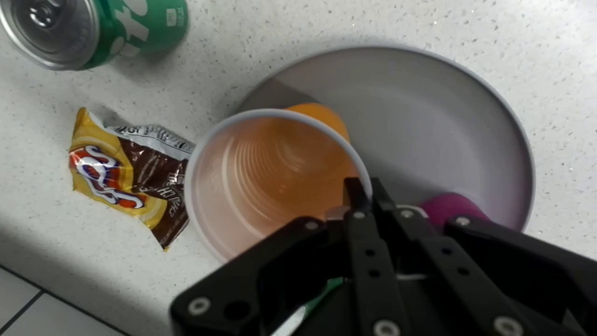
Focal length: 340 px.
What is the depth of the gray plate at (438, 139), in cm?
25.9
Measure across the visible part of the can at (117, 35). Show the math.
Physical size ≈ 10.5 cm
Edge pixels: (9, 35), (184, 35)
Apparent size = 184 - 9 = 175 px
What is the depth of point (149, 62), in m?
0.274
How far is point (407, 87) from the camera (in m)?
0.252
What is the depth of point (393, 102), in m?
0.260
